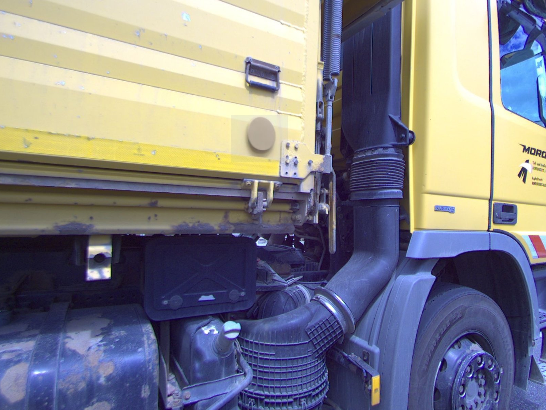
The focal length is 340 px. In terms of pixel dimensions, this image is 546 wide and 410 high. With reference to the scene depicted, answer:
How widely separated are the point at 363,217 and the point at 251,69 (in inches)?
34.8

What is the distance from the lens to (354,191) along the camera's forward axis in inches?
64.8

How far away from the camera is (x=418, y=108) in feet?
4.96

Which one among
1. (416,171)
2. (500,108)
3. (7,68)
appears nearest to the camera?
(7,68)

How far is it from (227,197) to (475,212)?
1308 mm

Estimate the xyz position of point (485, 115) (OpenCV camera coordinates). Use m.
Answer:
(1.12, -0.45, 1.71)

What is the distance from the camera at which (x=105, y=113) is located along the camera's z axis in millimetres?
1256

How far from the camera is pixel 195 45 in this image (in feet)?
3.56

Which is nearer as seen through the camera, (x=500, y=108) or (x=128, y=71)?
(x=128, y=71)

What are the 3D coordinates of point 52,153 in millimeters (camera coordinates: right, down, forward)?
(-721, -163, 1151)

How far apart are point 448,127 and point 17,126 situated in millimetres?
1795

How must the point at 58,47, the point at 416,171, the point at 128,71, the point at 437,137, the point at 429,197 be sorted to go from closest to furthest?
the point at 58,47 < the point at 128,71 < the point at 429,197 < the point at 437,137 < the point at 416,171

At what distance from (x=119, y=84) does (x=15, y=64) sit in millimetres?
295

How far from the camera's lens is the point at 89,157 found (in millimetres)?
1223

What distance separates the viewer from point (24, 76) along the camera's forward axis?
1.09 metres

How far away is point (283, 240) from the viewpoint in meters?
3.27

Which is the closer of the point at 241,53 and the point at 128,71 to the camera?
the point at 241,53

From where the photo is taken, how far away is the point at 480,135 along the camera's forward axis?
1777mm

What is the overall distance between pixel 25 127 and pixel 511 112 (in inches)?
94.6

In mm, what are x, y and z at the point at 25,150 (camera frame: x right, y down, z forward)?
(-775, -164, 1108)

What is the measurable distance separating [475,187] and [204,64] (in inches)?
59.9

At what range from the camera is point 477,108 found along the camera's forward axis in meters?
1.67

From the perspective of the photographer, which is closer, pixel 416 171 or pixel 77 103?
pixel 77 103
